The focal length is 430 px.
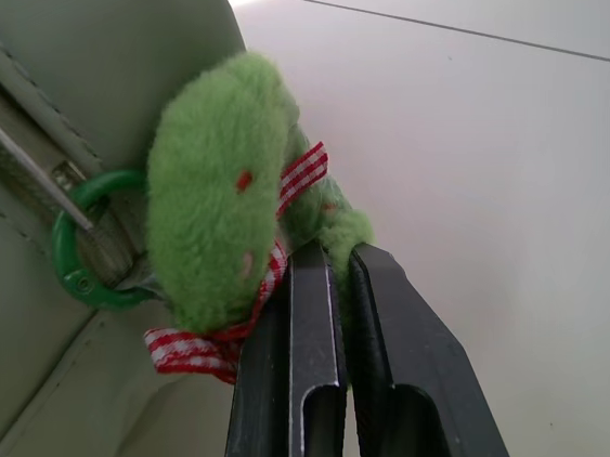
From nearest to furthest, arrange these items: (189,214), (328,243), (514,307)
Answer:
(189,214) → (328,243) → (514,307)

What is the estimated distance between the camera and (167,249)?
0.068 m

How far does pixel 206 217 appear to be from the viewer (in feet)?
0.221

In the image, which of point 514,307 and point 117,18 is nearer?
point 117,18

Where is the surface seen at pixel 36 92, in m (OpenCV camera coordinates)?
(-0.043, -0.022, 0.066)

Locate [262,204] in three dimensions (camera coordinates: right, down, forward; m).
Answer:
(-0.007, -0.004, 0.071)

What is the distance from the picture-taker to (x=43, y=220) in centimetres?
7.0

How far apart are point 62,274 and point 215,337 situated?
27 millimetres

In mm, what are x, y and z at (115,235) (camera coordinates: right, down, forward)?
(-34, 1, 75)

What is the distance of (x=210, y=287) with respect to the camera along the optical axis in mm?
68

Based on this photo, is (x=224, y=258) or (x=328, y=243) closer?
(x=224, y=258)

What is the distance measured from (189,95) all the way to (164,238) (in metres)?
0.025

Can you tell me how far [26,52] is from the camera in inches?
2.51

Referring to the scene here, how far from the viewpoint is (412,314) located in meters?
0.068

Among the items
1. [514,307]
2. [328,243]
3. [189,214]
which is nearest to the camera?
[189,214]

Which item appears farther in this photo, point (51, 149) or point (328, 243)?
point (328, 243)

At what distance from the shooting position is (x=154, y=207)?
0.070m

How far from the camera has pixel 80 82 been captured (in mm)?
69

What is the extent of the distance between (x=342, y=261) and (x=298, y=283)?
0.72 inches

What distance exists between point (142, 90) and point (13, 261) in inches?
1.46

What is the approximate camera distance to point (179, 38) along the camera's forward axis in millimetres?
78

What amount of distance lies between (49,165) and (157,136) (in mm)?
18
